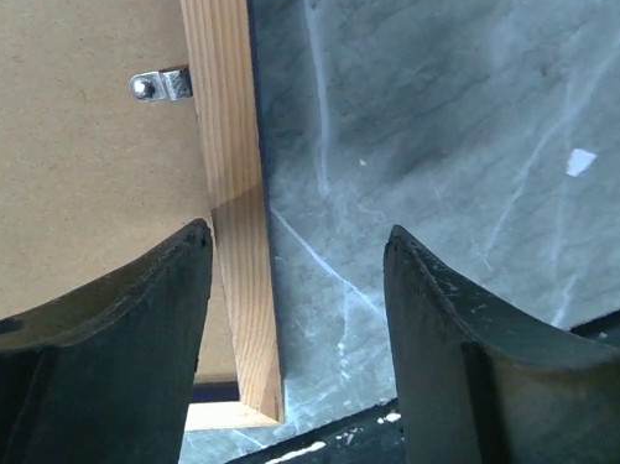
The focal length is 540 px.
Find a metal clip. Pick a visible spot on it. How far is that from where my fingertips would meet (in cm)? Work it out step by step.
Where the fingertips would meet: at (298, 233), depth ≈ 14.9 cm
Metal clip: at (160, 85), depth ≈ 14.4 cm
Ahead = object depth - fingertip depth = 14.4 - 14.9 = -0.5 cm
Right of the fingertips ≈ -3.7 cm
Down from the fingertips ≈ -4.0 cm
Straight-line distance = sqrt(ahead^2 + right^2 + down^2) = sqrt((-0.5)^2 + (-3.7)^2 + (-4.0)^2) = 5.5 cm
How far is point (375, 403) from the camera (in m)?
0.223
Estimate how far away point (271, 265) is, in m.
0.180
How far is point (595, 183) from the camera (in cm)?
17.3
